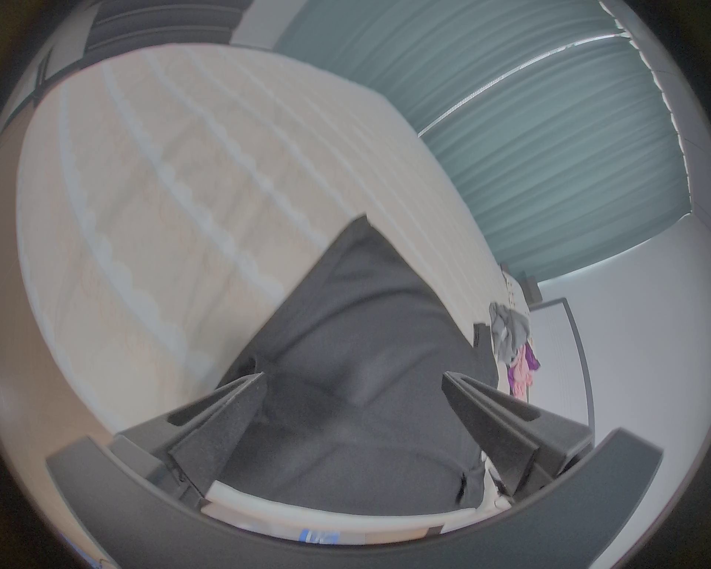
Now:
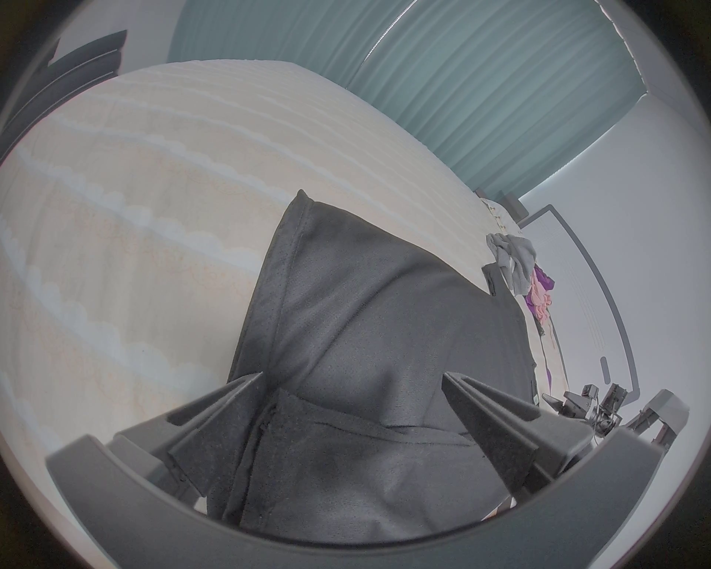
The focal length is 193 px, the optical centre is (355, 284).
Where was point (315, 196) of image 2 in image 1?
[371, 220]
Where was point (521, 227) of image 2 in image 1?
[531, 310]
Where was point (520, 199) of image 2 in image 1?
[539, 284]
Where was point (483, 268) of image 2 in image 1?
[475, 324]
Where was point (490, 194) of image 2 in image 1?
[513, 271]
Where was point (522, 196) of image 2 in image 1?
[542, 281]
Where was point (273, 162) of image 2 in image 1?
[350, 185]
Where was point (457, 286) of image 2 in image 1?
[444, 322]
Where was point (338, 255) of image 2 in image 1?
[372, 260]
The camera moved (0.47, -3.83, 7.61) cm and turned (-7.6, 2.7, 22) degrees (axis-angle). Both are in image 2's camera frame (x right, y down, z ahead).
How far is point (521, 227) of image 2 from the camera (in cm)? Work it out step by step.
Match in image 1: (531, 310)
Lens distortion: too large to triangulate
Depth ≈ 128.6 cm
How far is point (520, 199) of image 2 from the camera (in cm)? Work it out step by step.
Match in image 1: (539, 284)
Lens distortion: too large to triangulate
Depth ≈ 139.5 cm
